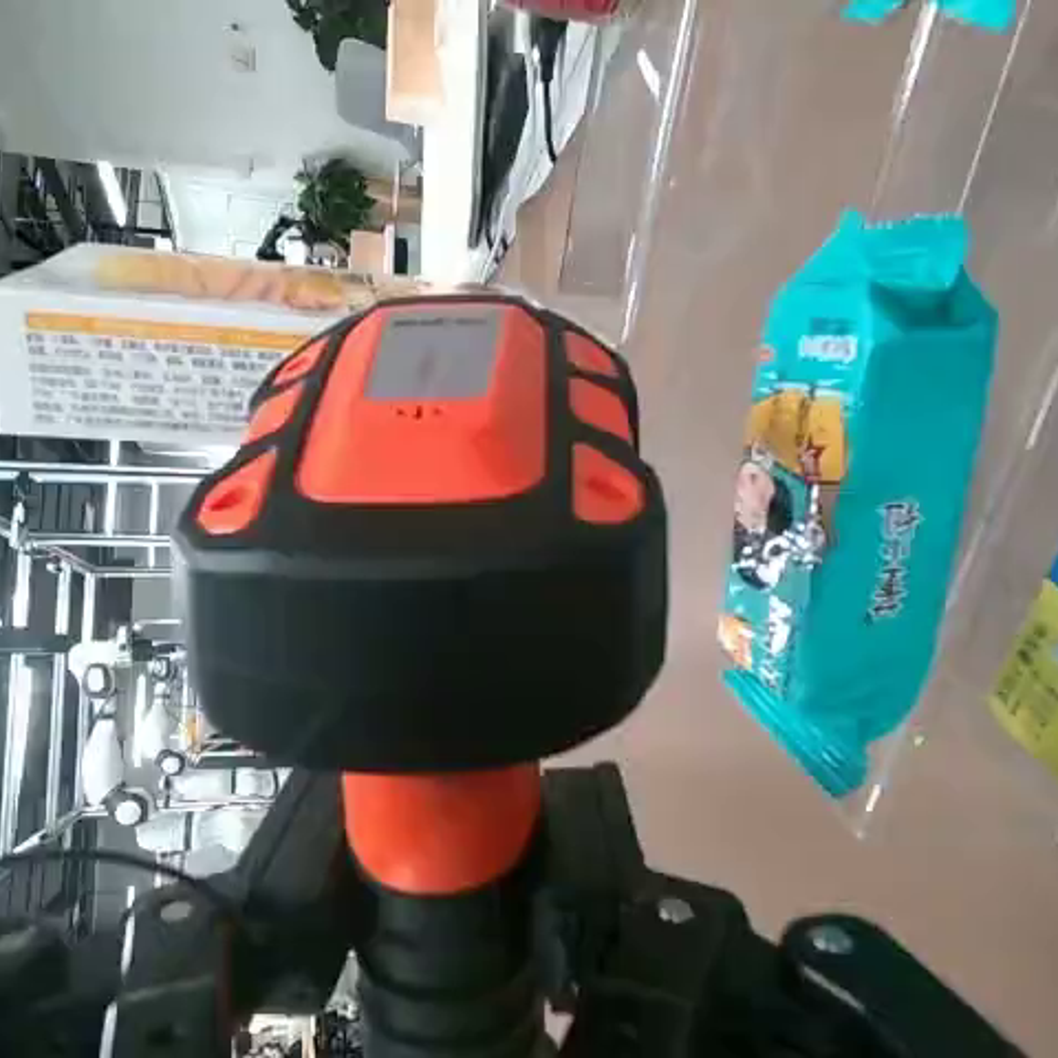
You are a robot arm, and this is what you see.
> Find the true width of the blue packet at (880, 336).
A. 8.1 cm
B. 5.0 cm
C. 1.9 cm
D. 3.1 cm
B
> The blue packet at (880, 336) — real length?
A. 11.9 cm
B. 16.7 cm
A
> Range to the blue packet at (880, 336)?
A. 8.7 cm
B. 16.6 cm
B
